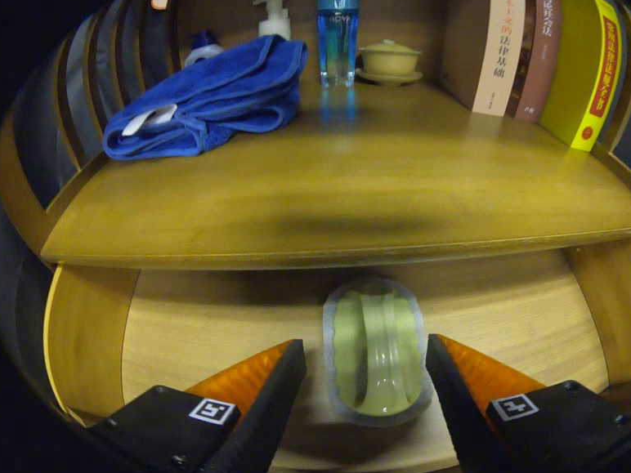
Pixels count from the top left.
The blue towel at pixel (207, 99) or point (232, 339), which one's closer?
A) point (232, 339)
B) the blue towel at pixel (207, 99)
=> B
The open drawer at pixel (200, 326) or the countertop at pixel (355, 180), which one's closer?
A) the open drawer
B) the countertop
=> B
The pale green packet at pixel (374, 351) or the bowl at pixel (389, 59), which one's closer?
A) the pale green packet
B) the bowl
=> A
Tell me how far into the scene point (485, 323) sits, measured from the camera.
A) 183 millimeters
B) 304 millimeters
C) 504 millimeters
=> A
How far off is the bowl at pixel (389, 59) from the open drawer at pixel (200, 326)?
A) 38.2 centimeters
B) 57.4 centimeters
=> A
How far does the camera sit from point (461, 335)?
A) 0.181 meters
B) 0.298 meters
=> A
